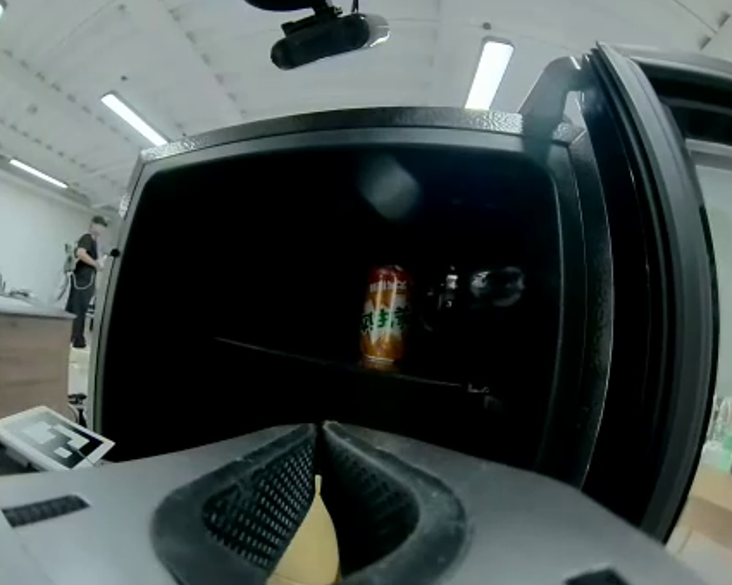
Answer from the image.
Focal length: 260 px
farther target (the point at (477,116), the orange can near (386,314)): the orange can near (386,314)
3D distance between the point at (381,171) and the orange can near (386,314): 16.8 cm
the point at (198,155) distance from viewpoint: 17.0 cm
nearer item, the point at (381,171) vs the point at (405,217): the point at (381,171)
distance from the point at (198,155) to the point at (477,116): 20.9 cm
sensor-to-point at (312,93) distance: 239.5 cm
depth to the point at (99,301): 16.3 cm
